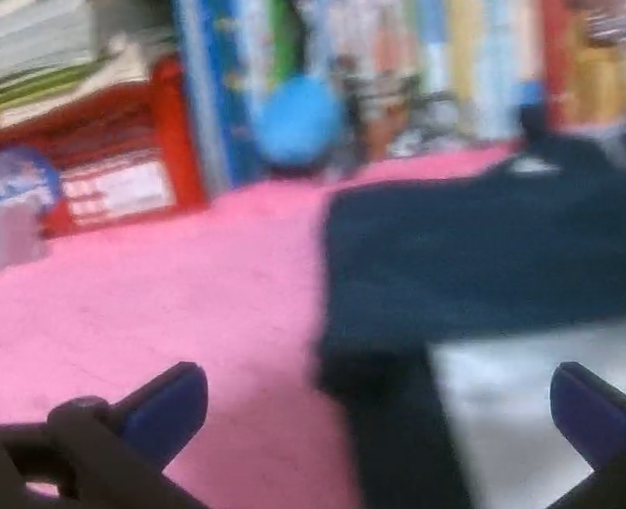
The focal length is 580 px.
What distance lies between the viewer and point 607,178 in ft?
1.098

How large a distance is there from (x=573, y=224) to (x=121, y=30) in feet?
1.161

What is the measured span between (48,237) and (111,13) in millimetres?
218

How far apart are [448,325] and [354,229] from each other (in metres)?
0.129

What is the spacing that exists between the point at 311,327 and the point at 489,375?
0.375ft

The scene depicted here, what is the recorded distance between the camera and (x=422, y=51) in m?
0.510

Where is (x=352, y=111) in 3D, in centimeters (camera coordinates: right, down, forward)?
(3.5, -12.9, 50.6)

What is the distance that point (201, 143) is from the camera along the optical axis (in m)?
0.485

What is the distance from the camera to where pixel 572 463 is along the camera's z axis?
186mm

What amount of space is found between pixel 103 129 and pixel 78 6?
0.119 m

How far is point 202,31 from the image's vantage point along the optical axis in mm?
447

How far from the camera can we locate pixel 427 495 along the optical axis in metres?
0.191

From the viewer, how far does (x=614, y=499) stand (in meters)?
0.063

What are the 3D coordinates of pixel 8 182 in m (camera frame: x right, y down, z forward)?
(-0.286, -0.063, 0.480)

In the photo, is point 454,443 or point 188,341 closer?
point 454,443

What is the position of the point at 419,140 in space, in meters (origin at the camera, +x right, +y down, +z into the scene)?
(0.095, -0.102, 0.501)

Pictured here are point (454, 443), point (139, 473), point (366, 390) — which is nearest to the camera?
point (139, 473)

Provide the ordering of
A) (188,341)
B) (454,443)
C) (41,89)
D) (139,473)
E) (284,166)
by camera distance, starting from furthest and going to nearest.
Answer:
(284,166), (41,89), (188,341), (454,443), (139,473)

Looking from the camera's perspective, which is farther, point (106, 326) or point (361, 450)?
point (106, 326)

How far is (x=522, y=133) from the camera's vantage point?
439mm

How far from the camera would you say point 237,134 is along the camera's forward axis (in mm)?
491

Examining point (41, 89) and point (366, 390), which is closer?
point (366, 390)

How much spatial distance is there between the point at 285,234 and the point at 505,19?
11.60 inches
